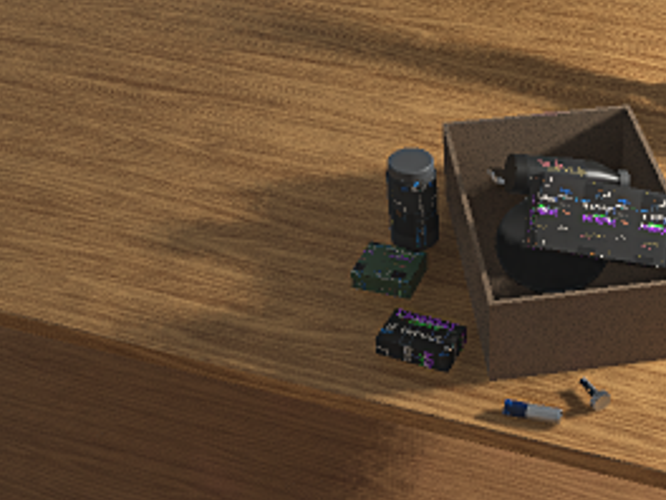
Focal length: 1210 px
Let me check the distance from the spot at (606, 236) to the spot at (394, 185). Use feet. Roughly is fine. -> 1ft.
How far away does the spot at (566, 238) sit from the point where this was shot? Use feet. Roughly is fine. -> 5ft.
Let me know the depth of the spot at (394, 185). Use feet. Roughly is fine. -> 5ft.
Tell me the distance from the camera to the jar at pixel (412, 198). Use feet. Roughly is fine. -> 5ft.
How far away from the viewer does the box at pixel (389, 271) sit? Use feet. Roughly is fine. -> 5ft.
Work out how far the spot at (606, 236) is from the camera's viewpoint. Use feet. Roughly is fine. -> 5ft.
